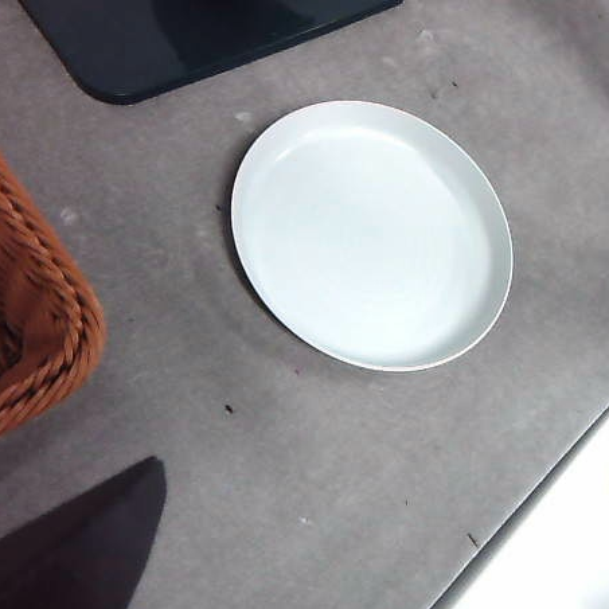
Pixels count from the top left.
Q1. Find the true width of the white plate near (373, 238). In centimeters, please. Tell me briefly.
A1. The white plate near (373, 238) is roughly 18.8cm across.

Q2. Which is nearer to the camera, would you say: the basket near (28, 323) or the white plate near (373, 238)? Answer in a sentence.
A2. Comparing the basket near (28, 323) with the white plate near (373, 238), the nearer to the camera is the basket.

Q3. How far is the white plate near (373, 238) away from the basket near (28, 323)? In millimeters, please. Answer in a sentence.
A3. The straight-line distance between the white plate near (373, 238) and the basket near (28, 323) is 201mm.

